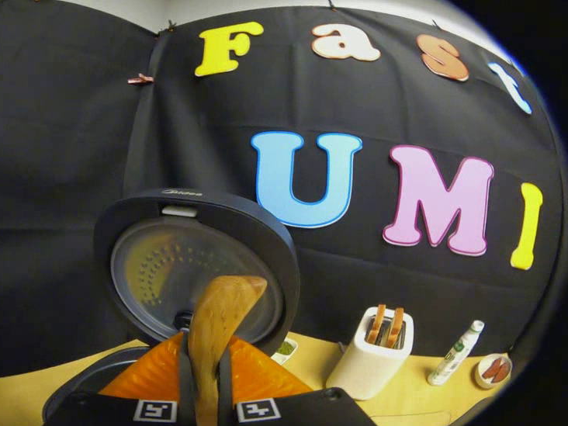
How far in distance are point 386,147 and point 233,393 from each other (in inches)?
30.28

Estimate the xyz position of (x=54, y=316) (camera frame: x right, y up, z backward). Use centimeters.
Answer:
(-97.3, -54.3, -66.0)

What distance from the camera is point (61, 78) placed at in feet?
1.779

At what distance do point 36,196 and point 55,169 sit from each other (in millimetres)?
145

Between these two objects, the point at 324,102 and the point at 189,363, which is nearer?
the point at 189,363

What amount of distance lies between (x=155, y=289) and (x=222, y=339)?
18.1cm

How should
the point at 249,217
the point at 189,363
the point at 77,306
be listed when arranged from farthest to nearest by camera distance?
1. the point at 77,306
2. the point at 249,217
3. the point at 189,363

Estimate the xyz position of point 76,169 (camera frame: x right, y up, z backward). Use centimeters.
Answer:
(-79.0, 21.3, -71.1)

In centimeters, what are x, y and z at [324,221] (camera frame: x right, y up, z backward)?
(12.4, -2.8, -74.5)

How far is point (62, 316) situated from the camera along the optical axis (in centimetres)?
69.8

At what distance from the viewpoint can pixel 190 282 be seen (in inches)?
9.22

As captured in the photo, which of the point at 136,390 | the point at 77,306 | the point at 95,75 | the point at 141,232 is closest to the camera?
the point at 136,390

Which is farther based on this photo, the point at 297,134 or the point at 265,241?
the point at 297,134

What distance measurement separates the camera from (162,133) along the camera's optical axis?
2.573ft

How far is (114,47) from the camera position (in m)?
0.696

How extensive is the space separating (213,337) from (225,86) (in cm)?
93.1

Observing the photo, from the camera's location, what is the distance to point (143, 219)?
192 millimetres

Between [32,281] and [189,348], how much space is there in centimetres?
108.9

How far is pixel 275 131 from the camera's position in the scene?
0.776 m

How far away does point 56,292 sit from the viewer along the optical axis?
67.8 cm

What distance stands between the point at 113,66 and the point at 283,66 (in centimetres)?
73.8

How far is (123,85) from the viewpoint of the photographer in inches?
29.26

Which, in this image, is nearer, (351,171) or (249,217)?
(249,217)
